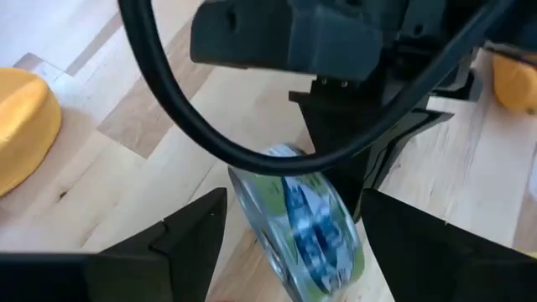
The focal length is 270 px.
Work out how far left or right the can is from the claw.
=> 0.2 centimeters right.
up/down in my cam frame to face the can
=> Down.
